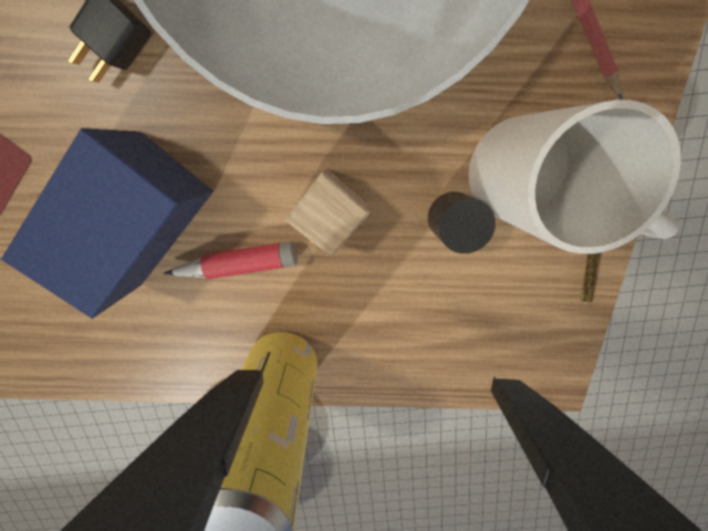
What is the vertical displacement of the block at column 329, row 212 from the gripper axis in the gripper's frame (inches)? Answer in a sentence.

I'd say 1.4 in up.

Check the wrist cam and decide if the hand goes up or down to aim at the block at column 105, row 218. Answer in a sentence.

The gripper should go up.

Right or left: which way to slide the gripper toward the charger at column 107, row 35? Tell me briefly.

My answer: left.

